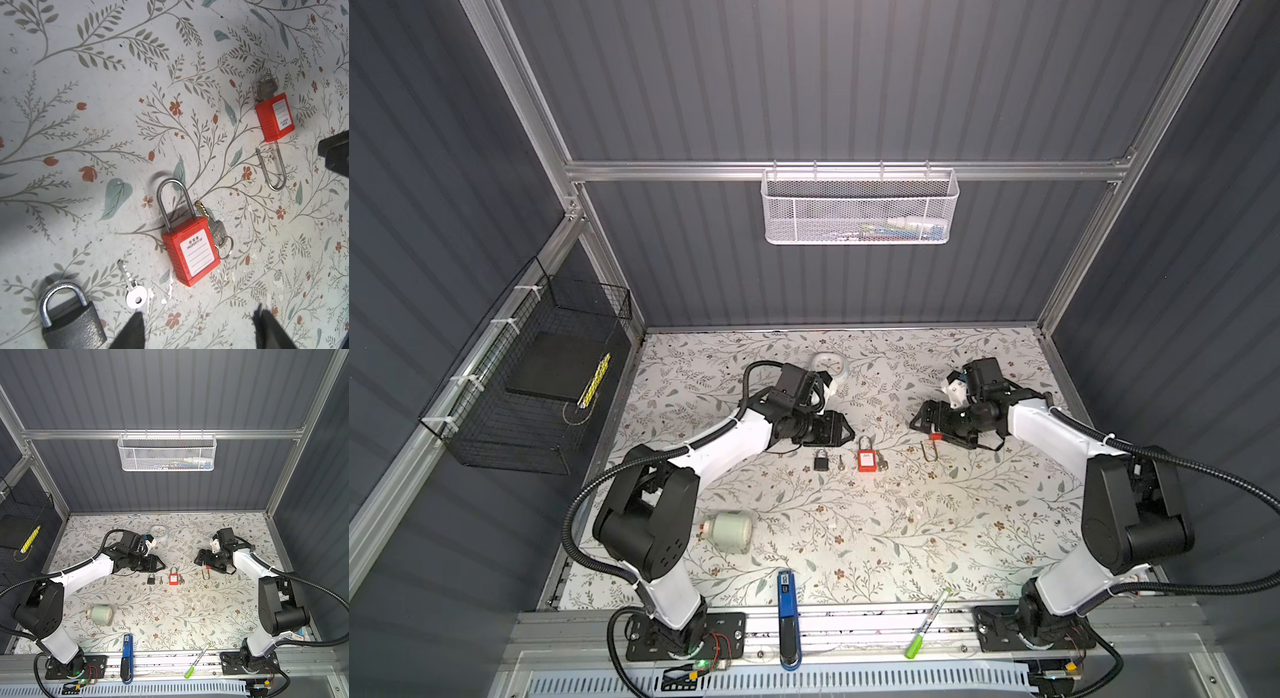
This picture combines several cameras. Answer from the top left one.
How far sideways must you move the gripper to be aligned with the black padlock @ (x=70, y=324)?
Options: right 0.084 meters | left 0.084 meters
left 0.084 meters
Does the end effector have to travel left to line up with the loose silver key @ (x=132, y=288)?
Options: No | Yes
Yes
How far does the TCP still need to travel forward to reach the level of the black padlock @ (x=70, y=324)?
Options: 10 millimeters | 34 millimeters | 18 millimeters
34 millimeters
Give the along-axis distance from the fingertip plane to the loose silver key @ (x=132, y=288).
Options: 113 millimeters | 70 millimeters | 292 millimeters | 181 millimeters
70 millimeters
